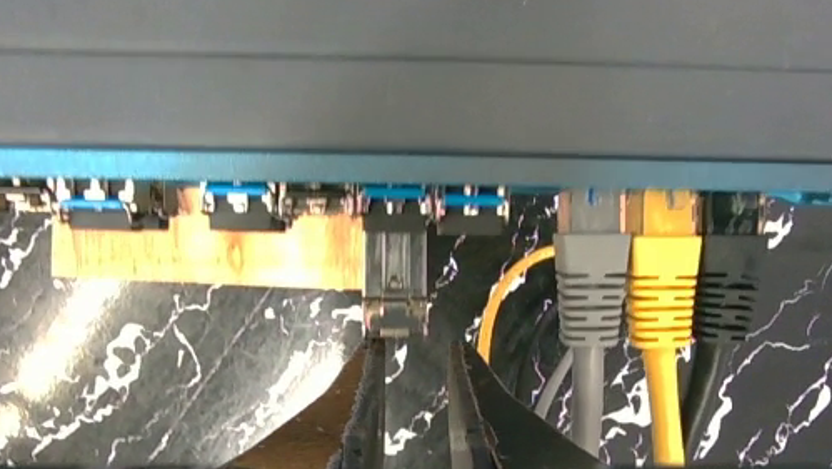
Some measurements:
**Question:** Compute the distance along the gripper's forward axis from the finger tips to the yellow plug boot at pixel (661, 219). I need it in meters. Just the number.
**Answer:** 0.008

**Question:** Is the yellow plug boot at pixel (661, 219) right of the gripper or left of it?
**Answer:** right

